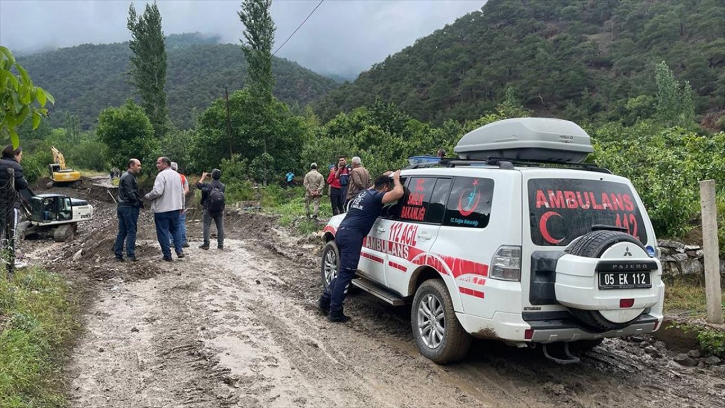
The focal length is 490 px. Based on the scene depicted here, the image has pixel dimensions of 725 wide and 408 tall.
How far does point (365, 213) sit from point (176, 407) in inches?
117

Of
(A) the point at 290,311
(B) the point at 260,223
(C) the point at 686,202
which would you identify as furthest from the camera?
(B) the point at 260,223

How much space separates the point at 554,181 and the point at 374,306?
3.39 meters

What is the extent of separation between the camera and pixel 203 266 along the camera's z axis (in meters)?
9.40

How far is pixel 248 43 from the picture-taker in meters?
37.1

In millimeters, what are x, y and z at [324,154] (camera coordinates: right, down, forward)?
(-1711, -2251, 22438)

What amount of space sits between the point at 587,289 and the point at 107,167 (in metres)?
60.8

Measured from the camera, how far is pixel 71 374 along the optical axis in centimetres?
444

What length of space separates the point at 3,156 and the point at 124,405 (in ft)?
18.3

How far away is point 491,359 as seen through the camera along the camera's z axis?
16.1 feet

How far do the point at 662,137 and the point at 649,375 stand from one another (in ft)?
37.6

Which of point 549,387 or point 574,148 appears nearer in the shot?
point 549,387

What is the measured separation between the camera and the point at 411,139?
29.1 m

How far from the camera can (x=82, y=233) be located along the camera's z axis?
753 inches

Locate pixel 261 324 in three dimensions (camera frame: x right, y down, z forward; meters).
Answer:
(-1.20, 1.45, 5.91)

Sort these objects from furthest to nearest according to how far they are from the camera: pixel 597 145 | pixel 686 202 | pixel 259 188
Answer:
pixel 259 188, pixel 597 145, pixel 686 202

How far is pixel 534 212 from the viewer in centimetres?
414

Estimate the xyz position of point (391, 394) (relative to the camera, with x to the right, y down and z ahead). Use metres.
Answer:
(0.24, 1.59, 4.14)

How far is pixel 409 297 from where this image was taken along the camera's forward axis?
212 inches

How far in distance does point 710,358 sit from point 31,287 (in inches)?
314

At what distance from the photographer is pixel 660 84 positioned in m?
47.0

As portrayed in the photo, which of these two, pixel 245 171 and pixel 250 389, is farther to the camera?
pixel 245 171

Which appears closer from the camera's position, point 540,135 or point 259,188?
point 540,135
